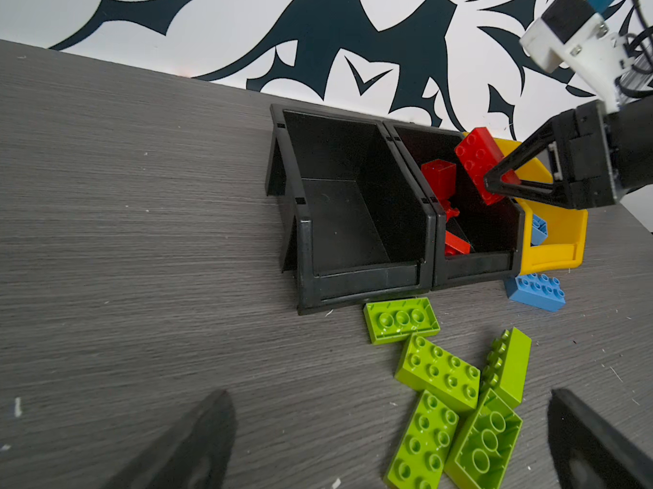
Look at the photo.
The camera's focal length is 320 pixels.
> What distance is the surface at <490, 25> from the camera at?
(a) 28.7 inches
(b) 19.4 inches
(b) 19.4 inches
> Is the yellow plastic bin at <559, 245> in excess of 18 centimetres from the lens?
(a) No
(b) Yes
(b) Yes
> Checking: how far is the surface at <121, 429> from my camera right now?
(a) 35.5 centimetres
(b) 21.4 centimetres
(b) 21.4 centimetres
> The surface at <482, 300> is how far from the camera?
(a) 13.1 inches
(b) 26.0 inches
(a) 13.1 inches
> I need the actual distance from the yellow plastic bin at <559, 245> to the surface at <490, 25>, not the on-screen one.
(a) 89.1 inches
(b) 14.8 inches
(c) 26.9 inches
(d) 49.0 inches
(b) 14.8 inches
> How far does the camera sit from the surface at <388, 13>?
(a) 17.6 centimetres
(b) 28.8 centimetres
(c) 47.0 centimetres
(c) 47.0 centimetres
